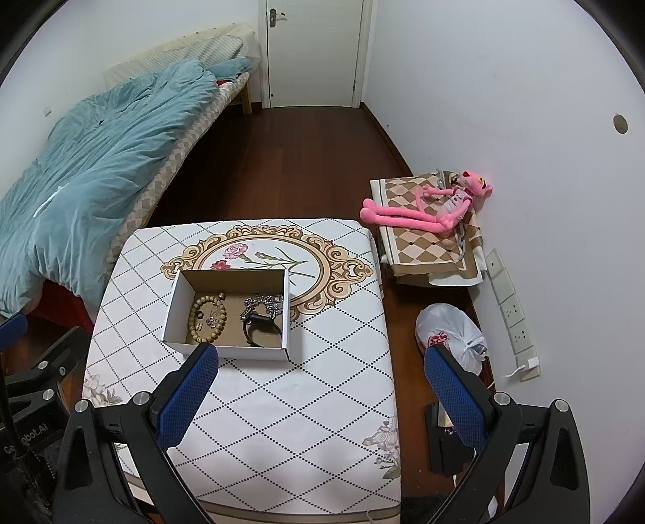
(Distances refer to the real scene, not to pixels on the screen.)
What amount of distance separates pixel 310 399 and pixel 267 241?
11.78 inches

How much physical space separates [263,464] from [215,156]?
1.72m

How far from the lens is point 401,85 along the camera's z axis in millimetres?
1156

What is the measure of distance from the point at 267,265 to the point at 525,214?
0.71 m

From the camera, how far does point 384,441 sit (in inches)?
11.40

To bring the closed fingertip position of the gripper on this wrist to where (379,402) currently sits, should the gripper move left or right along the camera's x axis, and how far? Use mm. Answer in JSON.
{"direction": "right", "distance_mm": 84}

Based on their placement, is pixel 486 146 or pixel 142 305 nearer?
pixel 142 305

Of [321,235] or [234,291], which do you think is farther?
[321,235]

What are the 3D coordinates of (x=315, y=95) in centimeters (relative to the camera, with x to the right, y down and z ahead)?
(-5.3, -167.4, 189.6)

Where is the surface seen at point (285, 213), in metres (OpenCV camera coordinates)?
(-0.171, -0.288, 1.155)

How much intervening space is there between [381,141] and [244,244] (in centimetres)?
160.1

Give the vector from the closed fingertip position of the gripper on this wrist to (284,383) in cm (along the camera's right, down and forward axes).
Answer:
(-5.4, 12.2, 20.6)

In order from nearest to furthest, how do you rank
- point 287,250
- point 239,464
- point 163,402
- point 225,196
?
1. point 163,402
2. point 239,464
3. point 287,250
4. point 225,196

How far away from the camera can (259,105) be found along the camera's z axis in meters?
1.92

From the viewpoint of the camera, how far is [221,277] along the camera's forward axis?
36.9 cm

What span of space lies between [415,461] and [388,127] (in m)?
1.89

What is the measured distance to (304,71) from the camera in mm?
1660

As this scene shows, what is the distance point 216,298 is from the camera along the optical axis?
39.9cm

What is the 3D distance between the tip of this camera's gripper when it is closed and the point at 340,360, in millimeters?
249

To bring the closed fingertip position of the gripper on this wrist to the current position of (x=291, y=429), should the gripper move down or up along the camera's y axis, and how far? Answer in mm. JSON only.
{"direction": "down", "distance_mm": 180}

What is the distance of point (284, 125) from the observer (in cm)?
171.0

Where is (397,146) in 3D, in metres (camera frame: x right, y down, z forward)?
(0.498, -0.836, 1.421)

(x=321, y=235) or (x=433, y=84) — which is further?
(x=433, y=84)

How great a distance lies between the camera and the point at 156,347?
344 millimetres

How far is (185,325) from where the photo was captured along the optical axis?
35.8 cm

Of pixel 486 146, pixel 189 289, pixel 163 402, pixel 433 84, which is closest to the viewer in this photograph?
pixel 163 402

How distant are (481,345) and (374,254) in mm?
484
